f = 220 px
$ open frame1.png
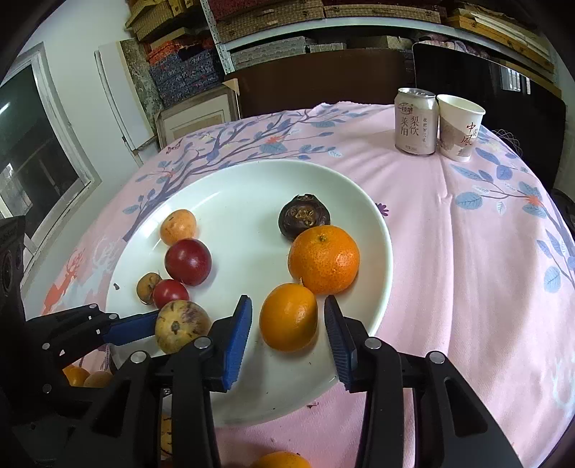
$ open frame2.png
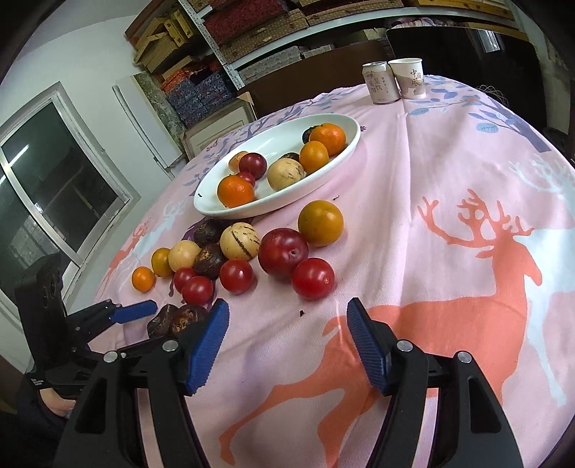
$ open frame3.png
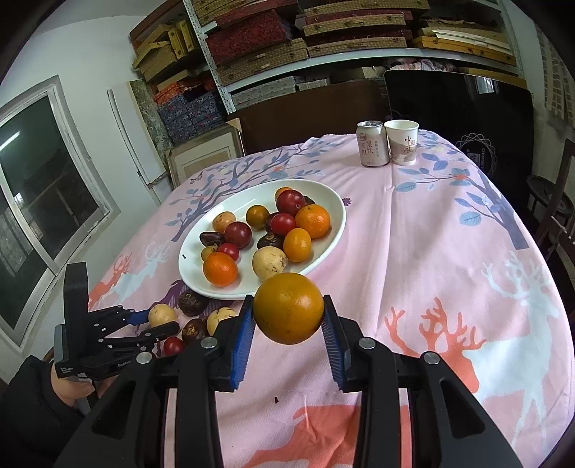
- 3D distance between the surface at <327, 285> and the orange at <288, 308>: 158 mm
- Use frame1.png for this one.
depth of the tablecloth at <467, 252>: 146 mm
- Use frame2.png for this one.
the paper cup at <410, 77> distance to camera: 286 mm
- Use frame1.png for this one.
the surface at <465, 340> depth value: 105 mm
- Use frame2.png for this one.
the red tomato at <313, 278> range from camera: 142 mm
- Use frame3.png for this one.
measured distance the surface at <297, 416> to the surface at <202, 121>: 1659 mm
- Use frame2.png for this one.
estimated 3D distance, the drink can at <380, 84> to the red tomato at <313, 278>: 423 mm
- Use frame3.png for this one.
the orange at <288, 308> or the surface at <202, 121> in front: The orange at <288, 308>
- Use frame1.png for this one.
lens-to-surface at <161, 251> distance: 223 mm
